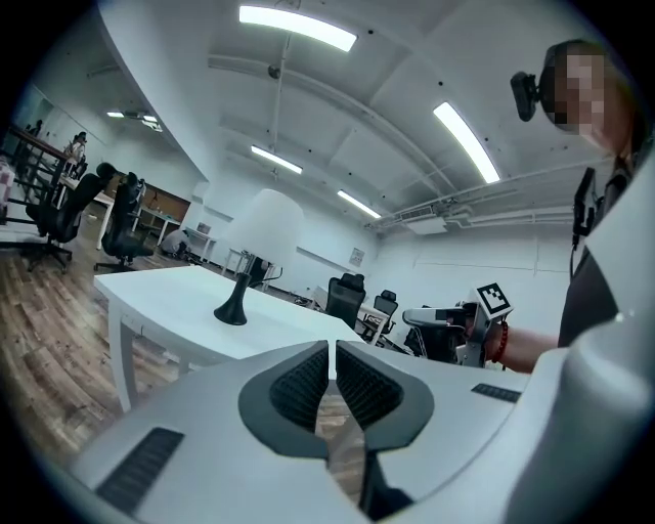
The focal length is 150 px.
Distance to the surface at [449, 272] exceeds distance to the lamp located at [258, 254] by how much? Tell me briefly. It's 2.46 m farther away.
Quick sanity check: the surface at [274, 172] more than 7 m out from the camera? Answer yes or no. no
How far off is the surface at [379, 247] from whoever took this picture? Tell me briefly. It's about 5.44 m away.
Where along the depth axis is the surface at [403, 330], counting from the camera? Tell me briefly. It's roughly 3.21 m from the lens.
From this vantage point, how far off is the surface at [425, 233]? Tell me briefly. Depth: 3.54 m.
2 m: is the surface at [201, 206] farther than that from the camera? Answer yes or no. yes
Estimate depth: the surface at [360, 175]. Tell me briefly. Maybe 3.42 m.
